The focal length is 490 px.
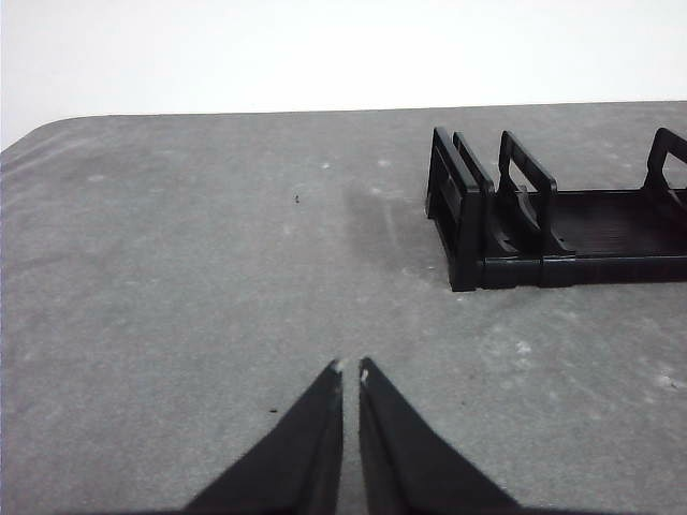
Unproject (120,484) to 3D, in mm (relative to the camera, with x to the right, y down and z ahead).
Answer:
(-106, 104, 225)

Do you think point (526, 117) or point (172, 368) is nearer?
point (172, 368)

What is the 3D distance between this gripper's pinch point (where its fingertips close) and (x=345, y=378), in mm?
158

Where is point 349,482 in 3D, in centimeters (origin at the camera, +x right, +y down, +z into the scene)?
(-0.1, 10.2, 22.3)

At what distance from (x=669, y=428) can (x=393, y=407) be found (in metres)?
0.220

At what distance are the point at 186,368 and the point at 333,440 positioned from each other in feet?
0.685

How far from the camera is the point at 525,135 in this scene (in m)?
0.608

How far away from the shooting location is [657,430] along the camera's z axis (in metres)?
0.244

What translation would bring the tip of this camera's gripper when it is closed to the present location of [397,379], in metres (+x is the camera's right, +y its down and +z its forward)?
(0.025, 0.039, 0.151)

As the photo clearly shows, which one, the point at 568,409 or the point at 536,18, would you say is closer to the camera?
the point at 568,409

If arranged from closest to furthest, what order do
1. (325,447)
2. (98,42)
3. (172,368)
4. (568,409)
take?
(325,447) < (568,409) < (172,368) < (98,42)

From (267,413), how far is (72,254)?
0.778ft

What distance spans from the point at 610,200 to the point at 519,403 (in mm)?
256

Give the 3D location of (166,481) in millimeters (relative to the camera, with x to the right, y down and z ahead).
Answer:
(-85, 103, 226)

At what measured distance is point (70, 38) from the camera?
64.4cm

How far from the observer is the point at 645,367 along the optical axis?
0.920ft

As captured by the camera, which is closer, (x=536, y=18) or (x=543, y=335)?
(x=543, y=335)

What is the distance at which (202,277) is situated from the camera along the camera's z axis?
361mm

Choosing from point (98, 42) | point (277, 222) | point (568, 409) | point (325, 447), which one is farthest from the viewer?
point (98, 42)

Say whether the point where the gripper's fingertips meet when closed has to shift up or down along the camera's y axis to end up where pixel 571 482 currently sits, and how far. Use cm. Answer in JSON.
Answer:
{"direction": "down", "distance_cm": 7.2}

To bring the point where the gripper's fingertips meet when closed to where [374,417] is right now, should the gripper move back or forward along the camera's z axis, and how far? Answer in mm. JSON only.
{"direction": "back", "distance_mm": 31}

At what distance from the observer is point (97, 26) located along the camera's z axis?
63.9cm

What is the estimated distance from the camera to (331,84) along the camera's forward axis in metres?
0.692

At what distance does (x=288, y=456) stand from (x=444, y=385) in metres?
0.204

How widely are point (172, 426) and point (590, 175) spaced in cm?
45.7

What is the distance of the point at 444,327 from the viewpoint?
31.1 cm

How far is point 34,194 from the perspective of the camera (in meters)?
0.483
